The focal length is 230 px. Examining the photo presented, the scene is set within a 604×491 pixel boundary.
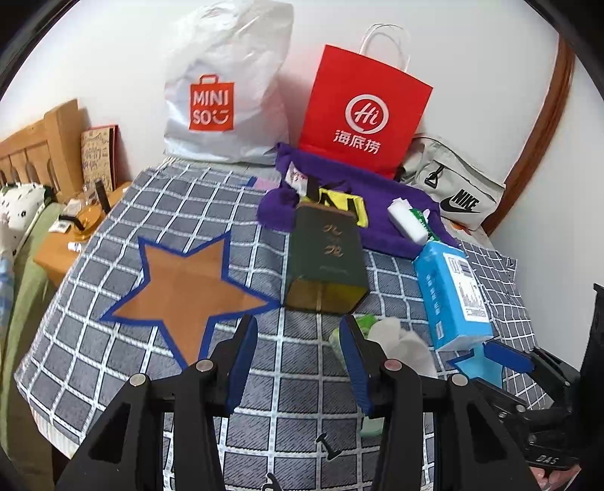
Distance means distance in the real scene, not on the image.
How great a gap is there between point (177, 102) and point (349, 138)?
341 mm

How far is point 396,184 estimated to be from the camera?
464mm

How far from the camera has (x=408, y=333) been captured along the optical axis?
0.199 meters

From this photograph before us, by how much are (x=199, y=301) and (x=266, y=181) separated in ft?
0.845

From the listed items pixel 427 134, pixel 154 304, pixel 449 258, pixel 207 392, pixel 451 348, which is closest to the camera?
pixel 207 392

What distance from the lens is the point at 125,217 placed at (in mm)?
266

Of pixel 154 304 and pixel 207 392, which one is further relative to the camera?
pixel 154 304

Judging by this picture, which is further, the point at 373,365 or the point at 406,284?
the point at 406,284

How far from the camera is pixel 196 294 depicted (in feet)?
0.767

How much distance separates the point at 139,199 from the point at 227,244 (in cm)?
17.9

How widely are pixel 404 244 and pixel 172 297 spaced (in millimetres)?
324

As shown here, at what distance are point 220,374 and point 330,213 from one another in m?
0.238

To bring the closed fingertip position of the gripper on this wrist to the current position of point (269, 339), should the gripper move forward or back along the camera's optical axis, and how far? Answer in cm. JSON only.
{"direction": "forward", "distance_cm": 9.4}

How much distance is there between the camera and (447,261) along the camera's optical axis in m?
0.287

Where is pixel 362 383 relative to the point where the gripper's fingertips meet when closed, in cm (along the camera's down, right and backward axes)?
(0.8, 2.3, 5.8)

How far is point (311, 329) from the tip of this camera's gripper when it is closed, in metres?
0.119

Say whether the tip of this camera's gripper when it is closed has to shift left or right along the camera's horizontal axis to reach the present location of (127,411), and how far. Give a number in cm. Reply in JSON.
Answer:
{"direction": "left", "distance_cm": 5.9}

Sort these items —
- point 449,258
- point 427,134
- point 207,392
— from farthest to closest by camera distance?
point 427,134, point 449,258, point 207,392

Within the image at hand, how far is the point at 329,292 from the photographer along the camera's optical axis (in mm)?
226

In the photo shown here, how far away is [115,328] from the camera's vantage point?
0.580ft

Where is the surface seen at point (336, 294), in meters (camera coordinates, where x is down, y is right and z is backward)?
(0.032, 0.039, -0.229)

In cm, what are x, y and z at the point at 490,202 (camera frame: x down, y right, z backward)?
(-16.7, 53.8, -46.5)

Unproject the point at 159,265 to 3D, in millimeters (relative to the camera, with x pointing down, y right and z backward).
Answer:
(4, -164, -241)

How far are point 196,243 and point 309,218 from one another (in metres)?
0.146

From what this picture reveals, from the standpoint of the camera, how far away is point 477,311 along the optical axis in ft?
0.796

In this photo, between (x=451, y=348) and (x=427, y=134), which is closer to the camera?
(x=451, y=348)

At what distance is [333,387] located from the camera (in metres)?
0.204
